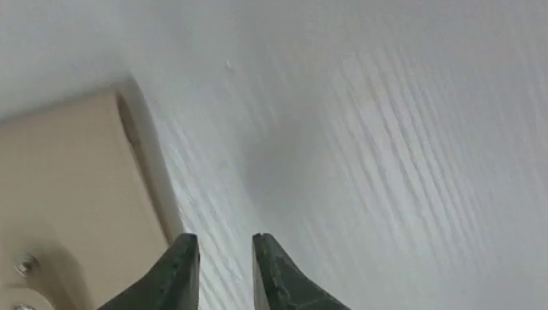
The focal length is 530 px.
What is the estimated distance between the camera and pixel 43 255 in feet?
0.601

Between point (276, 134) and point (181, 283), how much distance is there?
9.2cm

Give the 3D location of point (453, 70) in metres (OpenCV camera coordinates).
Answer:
(0.058, -0.027, 0.179)

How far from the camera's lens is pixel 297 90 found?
0.182 meters

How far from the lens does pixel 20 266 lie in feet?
0.601

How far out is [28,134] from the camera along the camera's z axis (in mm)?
184

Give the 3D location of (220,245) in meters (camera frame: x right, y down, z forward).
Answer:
(-0.020, 0.034, 0.194)

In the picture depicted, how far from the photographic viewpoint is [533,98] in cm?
18.0

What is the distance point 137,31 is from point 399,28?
0.088m

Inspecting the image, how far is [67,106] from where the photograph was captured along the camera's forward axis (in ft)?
0.605

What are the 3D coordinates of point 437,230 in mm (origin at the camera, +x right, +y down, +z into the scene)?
(57, 27, 189)

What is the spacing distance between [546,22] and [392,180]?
6.8 centimetres

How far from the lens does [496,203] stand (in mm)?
187

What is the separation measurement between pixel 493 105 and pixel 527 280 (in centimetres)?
6.4

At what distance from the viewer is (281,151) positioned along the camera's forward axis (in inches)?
7.34

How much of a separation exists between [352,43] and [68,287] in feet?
0.434

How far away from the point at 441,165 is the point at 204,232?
0.087 meters

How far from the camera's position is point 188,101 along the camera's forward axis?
0.185 m
